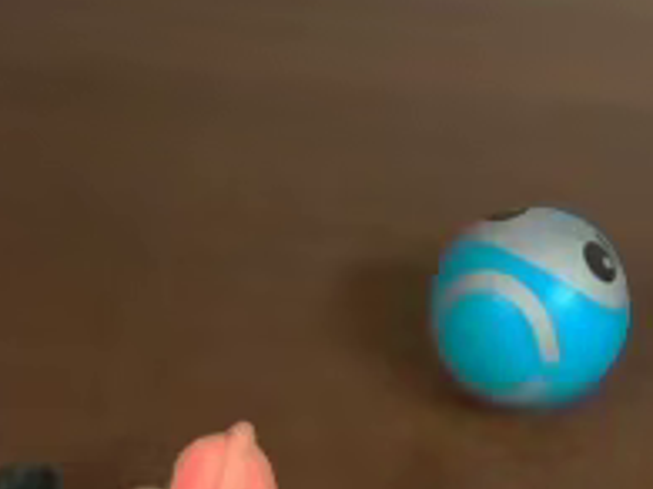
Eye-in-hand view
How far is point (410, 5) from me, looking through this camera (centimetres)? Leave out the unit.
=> 55.7
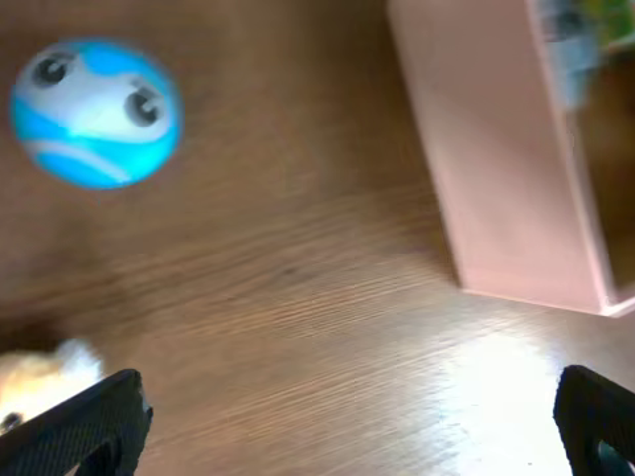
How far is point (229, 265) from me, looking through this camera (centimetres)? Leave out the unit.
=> 23.0
